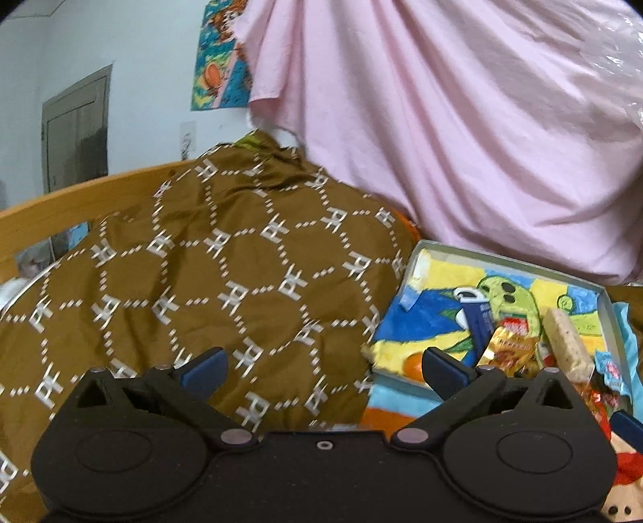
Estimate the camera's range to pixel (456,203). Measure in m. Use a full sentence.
The z-distance from the camera to pixel (456,203) is 0.472 metres.
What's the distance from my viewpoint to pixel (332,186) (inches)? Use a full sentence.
In camera coordinates, pixel (332,186) has a depth of 15.8 inches.
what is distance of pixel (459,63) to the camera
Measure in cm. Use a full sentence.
The estimated depth of pixel (459,63) from the camera is 38.7 centimetres.
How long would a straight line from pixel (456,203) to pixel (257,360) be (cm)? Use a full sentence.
The distance separating pixel (456,203) and pixel (257,360) is roughly 40.6 centimetres.
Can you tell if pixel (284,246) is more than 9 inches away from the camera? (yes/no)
yes
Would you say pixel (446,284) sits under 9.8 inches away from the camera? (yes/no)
no
